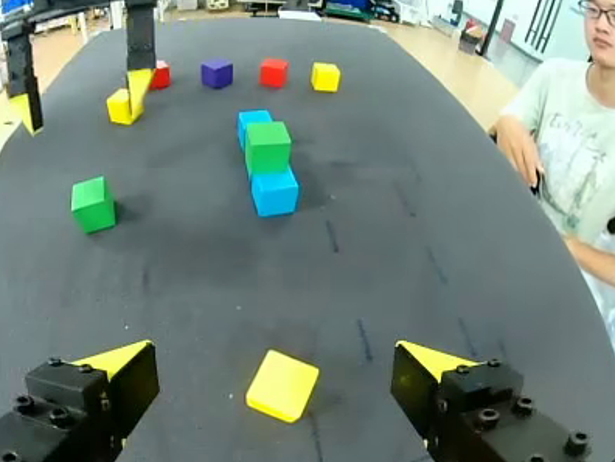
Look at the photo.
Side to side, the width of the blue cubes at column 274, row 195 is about 1.4 in.
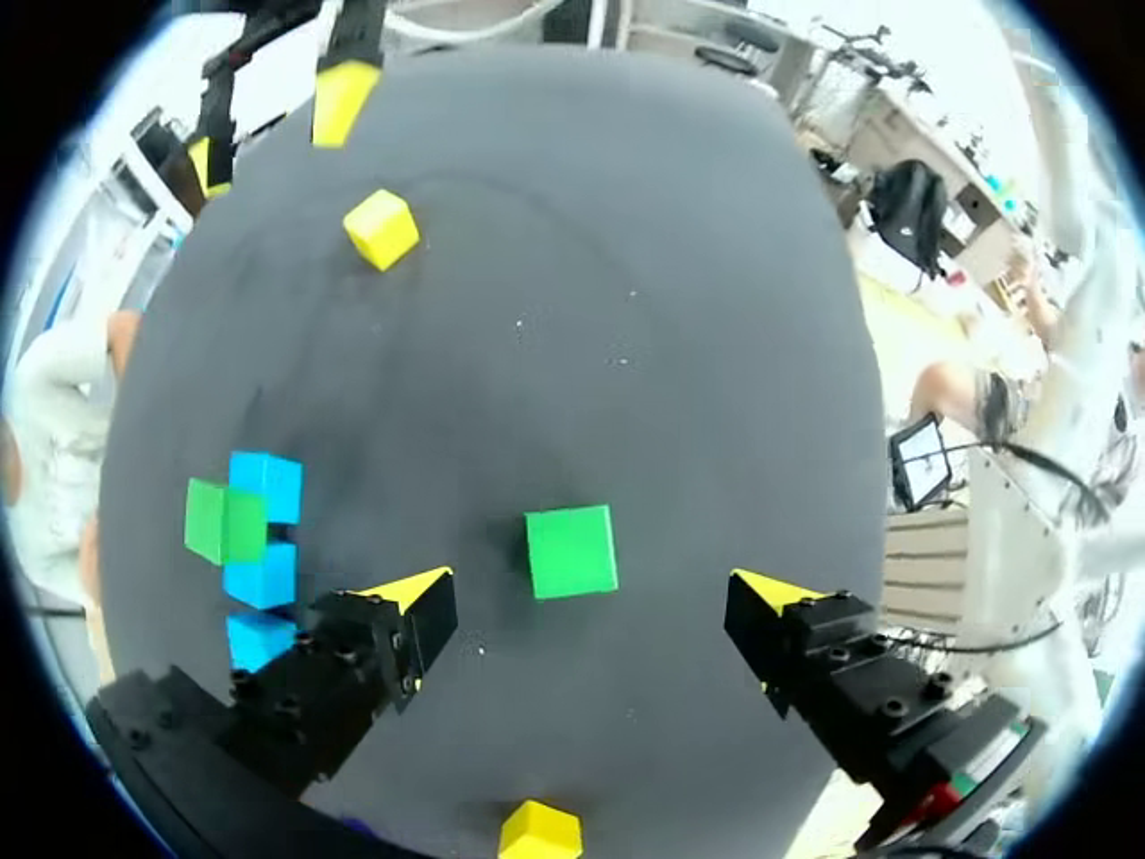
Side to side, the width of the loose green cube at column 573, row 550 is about 1.2 in.
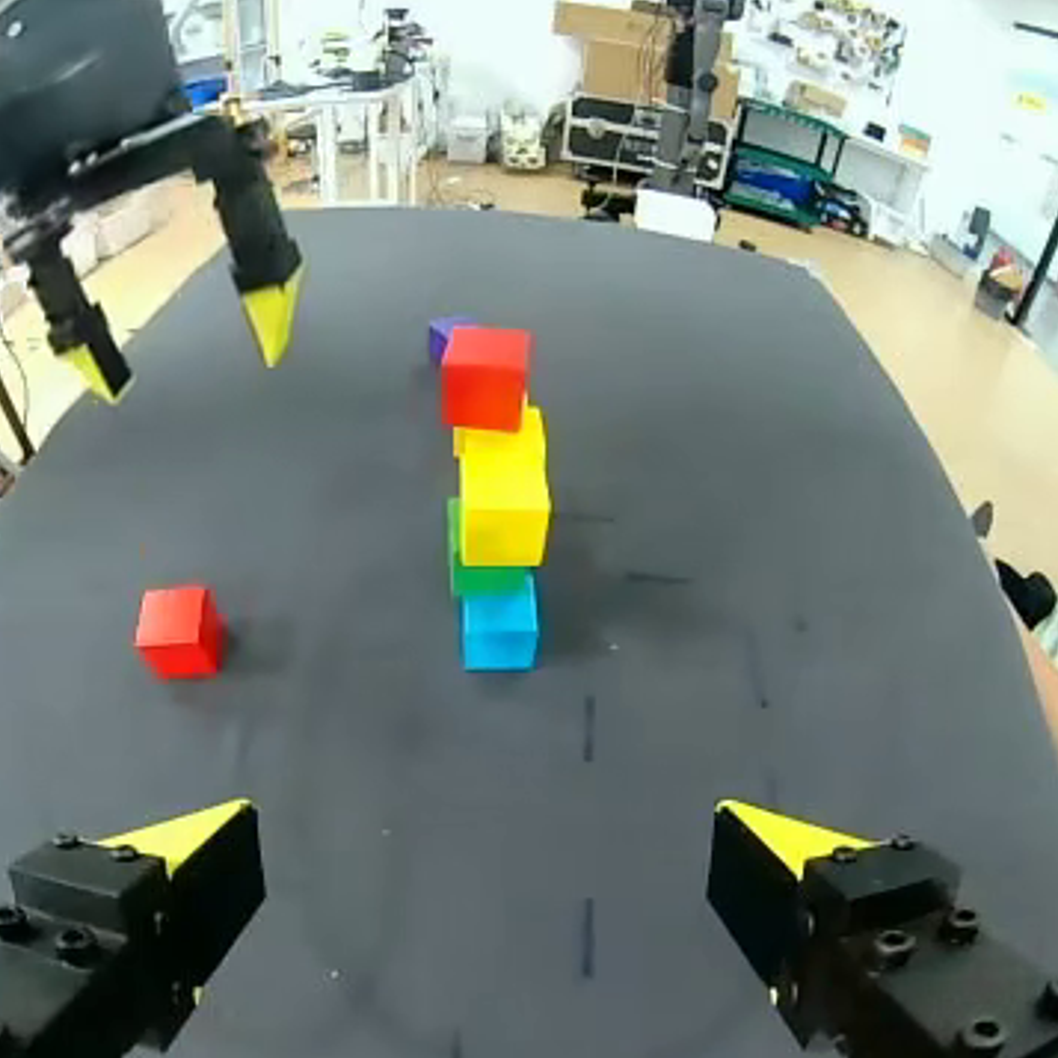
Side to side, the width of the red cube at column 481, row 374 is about 1.2 in.
